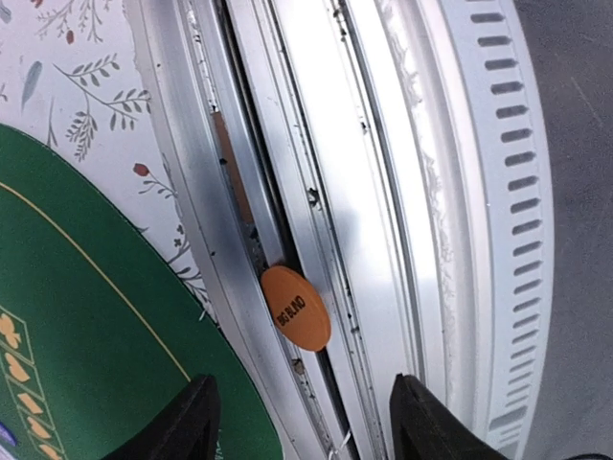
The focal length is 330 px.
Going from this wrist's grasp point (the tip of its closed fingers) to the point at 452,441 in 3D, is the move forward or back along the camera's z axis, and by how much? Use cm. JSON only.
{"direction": "back", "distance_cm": 3.8}

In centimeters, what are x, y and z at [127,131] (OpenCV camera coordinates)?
(-8.2, -4.4, 13.3)

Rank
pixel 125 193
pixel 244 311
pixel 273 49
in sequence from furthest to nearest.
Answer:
pixel 244 311 → pixel 125 193 → pixel 273 49

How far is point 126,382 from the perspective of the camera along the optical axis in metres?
0.172

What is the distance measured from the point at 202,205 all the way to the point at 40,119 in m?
0.109

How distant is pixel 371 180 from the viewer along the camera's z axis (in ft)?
0.435

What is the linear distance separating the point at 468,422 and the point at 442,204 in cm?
14.8

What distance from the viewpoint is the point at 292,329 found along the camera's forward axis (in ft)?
0.540

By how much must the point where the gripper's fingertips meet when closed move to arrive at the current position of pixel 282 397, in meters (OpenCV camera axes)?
(-0.014, 0.056, 0.092)

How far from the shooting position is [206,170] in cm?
15.0

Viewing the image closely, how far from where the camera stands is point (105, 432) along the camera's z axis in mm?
192

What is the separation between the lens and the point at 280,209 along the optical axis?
16.0 cm

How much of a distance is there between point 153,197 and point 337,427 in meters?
0.186

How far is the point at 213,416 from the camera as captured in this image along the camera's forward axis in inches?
3.61

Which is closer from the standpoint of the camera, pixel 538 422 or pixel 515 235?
pixel 515 235

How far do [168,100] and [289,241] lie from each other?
0.090 m

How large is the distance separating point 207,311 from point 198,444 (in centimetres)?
8.1

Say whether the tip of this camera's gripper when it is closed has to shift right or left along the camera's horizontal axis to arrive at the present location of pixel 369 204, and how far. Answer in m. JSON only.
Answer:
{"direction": "right", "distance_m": 0.027}

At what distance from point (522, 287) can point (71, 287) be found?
24.9 centimetres

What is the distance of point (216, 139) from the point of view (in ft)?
0.485

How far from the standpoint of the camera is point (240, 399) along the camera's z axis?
16.6 centimetres

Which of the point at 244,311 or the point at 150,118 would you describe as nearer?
the point at 150,118

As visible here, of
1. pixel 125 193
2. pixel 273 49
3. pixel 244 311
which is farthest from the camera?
pixel 244 311

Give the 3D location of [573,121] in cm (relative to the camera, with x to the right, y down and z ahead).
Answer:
(13.1, -5.1, 11.6)

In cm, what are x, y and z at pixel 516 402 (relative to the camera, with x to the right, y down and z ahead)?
(14.0, 11.6, 16.1)

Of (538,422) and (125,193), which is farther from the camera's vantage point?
(538,422)

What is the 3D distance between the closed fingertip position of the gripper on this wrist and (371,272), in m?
0.066
